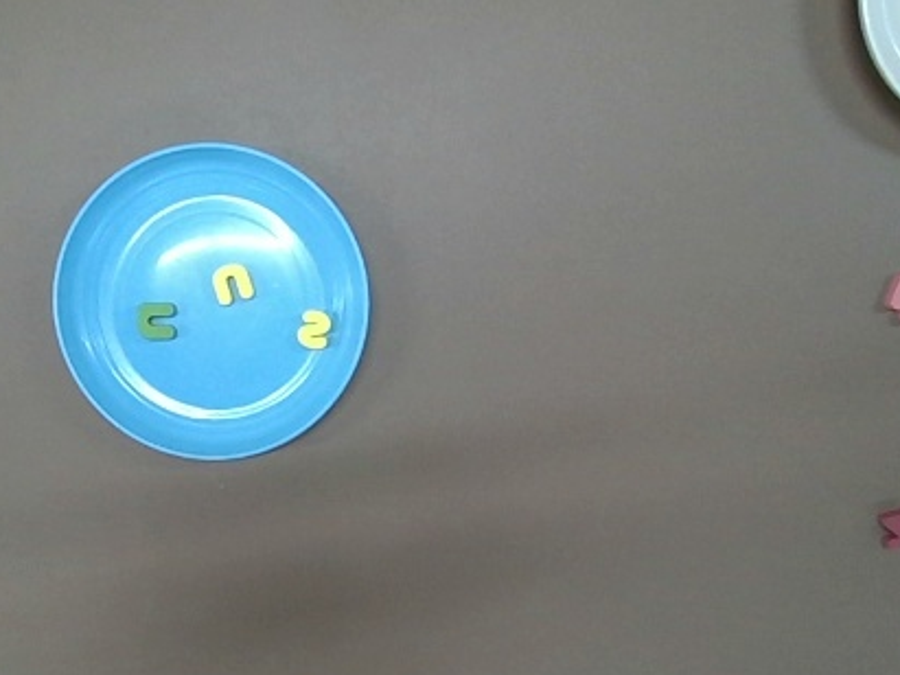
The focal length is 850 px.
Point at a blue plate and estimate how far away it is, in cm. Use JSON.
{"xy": [209, 290], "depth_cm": 54.6}
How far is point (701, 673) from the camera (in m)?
0.593
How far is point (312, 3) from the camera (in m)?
0.531
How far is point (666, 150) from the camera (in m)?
0.547
